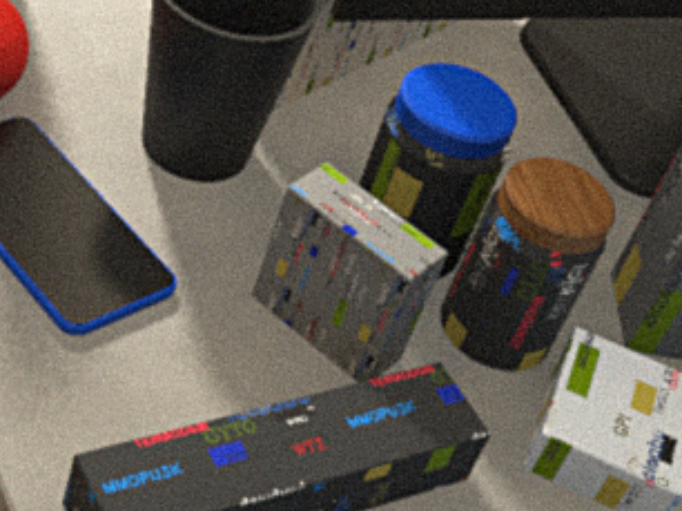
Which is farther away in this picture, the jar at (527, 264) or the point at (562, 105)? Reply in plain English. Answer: Looking at the jar at (527, 264) and the point at (562, 105), the one further back is the point at (562, 105).
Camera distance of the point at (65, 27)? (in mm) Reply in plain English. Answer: Judging by eye, the point at (65, 27) is 906 mm from the camera.
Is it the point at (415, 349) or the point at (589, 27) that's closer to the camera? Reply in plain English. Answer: Depth-wise, of the point at (415, 349) and the point at (589, 27), the nearer is the point at (415, 349).
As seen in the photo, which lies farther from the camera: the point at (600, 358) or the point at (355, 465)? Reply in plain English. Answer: Of the two, the point at (600, 358) and the point at (355, 465), the farther is the point at (600, 358).
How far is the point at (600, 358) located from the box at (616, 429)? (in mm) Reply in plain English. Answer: Taking depth into account, the point at (600, 358) and the box at (616, 429) are 46 mm apart.
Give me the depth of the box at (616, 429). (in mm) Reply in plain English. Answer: From where the picture was taken, the box at (616, 429) is about 752 mm away.
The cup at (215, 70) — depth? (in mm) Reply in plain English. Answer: From where the picture was taken, the cup at (215, 70) is about 774 mm away.
